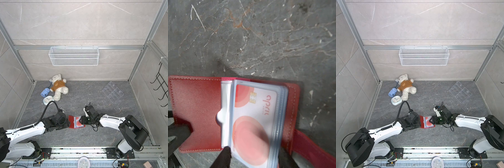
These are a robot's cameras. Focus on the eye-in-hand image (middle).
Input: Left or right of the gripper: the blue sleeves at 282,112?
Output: Right.
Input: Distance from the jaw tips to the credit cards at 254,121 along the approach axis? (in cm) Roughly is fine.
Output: 3 cm.
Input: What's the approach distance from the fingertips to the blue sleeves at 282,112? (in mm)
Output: 17 mm.
